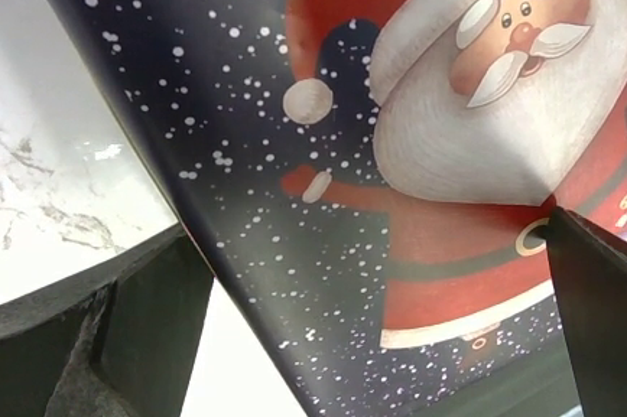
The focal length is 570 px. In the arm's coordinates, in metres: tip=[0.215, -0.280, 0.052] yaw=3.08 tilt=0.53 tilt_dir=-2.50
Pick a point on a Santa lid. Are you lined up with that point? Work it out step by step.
Santa lid: at (494, 25)
Spot straight below the gripper: (380, 227)
Error right in the image ≈ 0.014 m
Error up in the image ≈ 0.060 m
Image right, in the arm's axes = (cos(yaw), sin(yaw)) = (cos(3.08), sin(3.08)) = (-0.998, 0.062)
Image up, in the arm's axes = (-sin(yaw), cos(yaw)) = (-0.062, -0.998)
Move = error right × image right + error up × image up = 0.014 × (-0.998, 0.062) + 0.060 × (-0.062, -0.998) = (-0.018, -0.059) m
Target = tip + move = (0.215, -0.280) + (-0.018, -0.059) = (0.197, -0.339) m
Length of the move = √((-0.018)² + (-0.059)²) = 0.062 m
Lined up (within 0.02 m)? 0.062 ≥ 0.02, so no
